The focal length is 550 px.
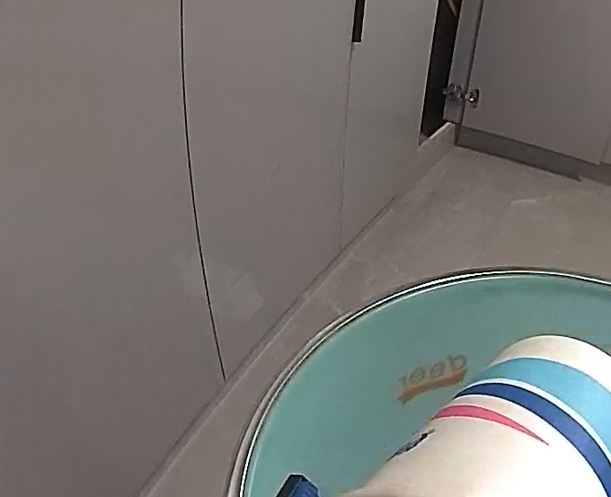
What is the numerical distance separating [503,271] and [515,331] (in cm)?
3.0

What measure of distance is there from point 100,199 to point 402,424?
1.357 feet

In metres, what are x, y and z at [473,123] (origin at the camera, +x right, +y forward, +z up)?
(0.516, 1.695, 0.411)

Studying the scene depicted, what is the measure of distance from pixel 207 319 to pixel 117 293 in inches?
8.07

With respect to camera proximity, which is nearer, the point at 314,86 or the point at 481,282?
the point at 481,282

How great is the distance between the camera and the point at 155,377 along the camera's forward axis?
2.290 ft

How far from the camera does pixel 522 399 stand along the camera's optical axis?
10.4cm

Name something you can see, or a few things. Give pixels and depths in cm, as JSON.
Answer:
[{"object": "bin", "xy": [325, 403], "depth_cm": 19.9}]

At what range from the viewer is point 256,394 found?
0.904m

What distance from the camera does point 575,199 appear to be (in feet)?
4.934

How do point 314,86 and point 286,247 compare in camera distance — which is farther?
point 286,247

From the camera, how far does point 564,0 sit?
4.440ft

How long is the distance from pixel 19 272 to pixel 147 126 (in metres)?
0.197

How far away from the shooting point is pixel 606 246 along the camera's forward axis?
4.289 feet

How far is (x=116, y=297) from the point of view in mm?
598

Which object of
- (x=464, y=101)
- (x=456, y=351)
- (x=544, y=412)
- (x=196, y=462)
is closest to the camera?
(x=544, y=412)

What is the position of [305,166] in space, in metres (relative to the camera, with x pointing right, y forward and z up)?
(-0.004, 0.904, 0.133)

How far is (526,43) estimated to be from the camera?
4.849ft
